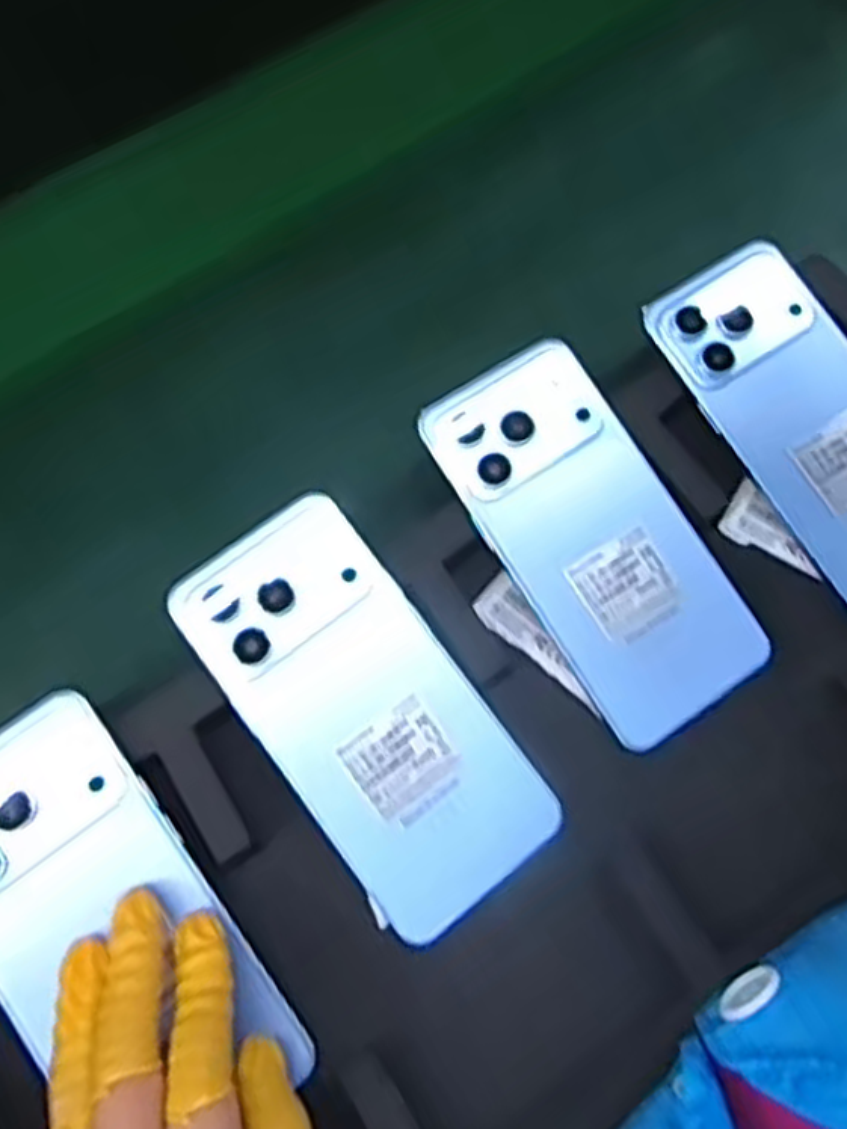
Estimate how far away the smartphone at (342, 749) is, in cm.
39.9
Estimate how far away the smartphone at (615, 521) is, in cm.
42.7
